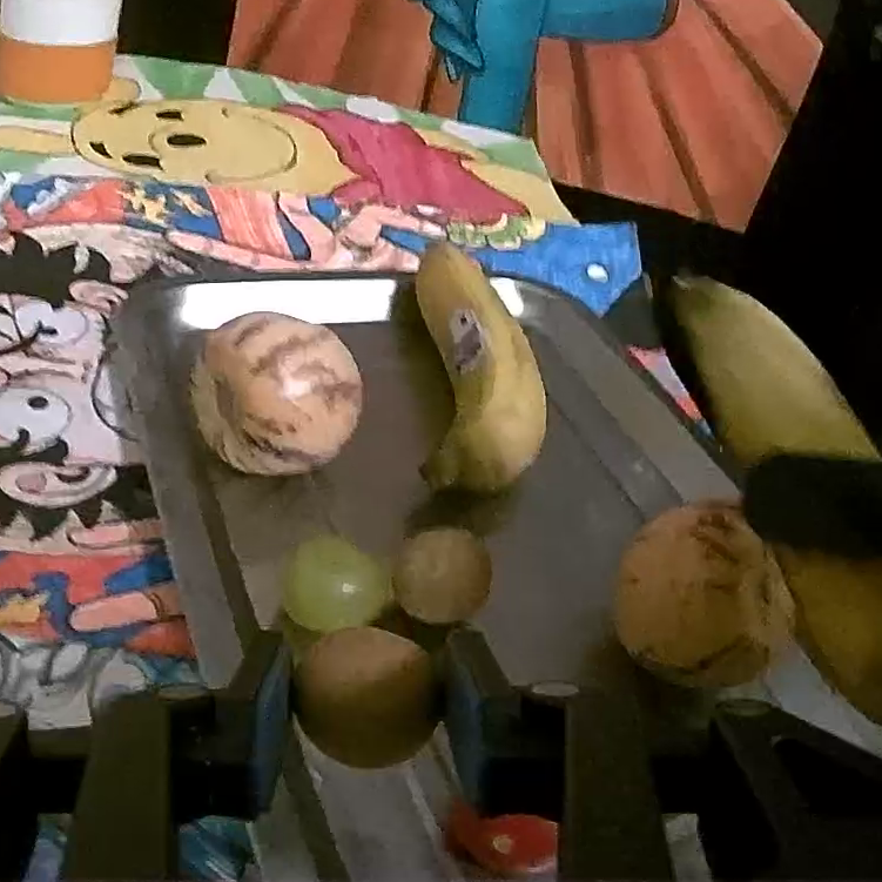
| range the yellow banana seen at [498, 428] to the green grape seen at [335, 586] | 3 in |
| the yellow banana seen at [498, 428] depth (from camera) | 11 in |
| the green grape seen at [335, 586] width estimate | 1 in |
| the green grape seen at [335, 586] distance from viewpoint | 9 in |
